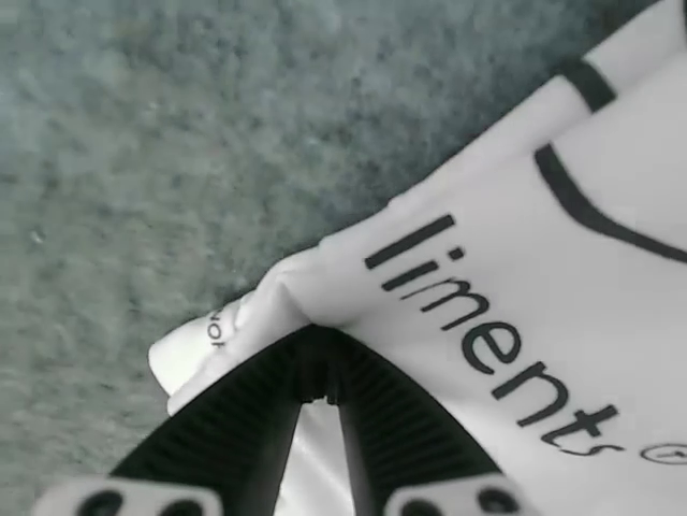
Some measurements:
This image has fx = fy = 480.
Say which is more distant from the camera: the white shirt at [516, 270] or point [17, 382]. That's point [17, 382].
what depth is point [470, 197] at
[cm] Estimated at 10.0 cm.
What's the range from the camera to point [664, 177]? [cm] Estimated at 9.4 cm.
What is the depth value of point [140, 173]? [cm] Approximately 9.8 cm.
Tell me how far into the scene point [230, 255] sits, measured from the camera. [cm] Roughly 10.7 cm from the viewpoint.
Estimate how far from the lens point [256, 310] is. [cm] That's 11.3 cm.
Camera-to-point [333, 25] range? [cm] Depth: 8.3 cm.
